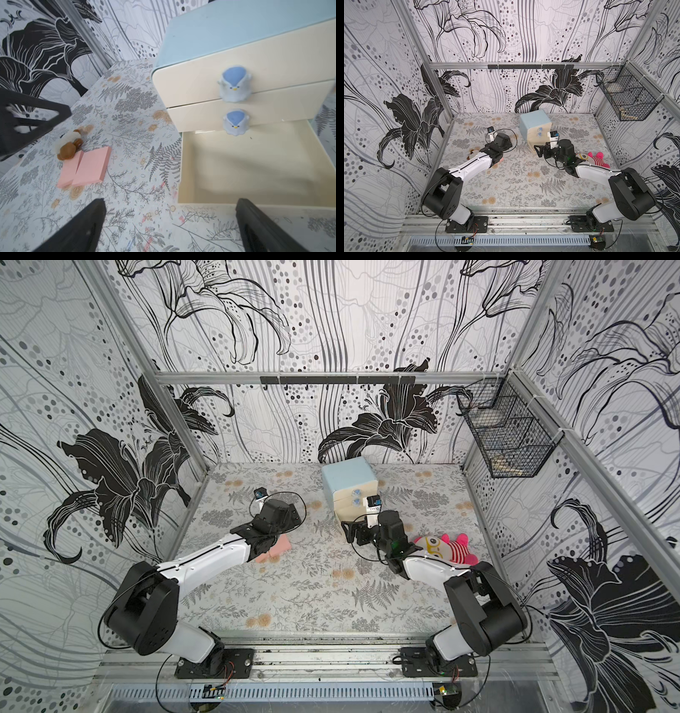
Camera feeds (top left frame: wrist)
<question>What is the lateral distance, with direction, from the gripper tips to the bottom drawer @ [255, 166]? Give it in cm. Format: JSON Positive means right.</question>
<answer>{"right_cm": 12.6}</answer>
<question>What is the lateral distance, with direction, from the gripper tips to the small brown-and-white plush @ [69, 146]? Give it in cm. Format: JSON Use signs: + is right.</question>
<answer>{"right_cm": -27.2}</answer>
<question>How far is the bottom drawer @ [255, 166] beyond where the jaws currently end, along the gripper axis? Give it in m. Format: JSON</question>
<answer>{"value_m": 0.104}</answer>
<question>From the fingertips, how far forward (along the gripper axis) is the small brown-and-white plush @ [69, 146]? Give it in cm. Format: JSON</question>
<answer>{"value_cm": 24.7}</answer>
